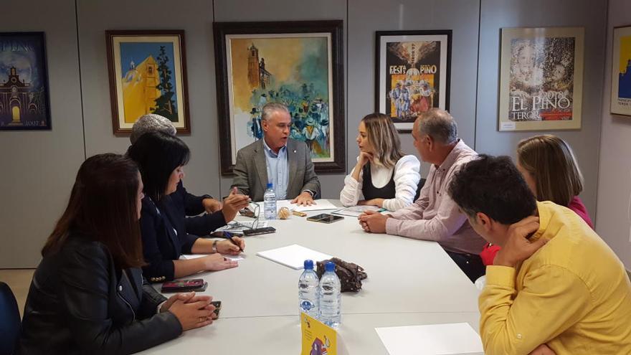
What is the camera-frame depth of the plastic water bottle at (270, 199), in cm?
371.9
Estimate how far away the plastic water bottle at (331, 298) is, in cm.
201.2
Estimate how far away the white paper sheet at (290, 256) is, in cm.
278.5
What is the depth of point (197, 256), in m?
2.78
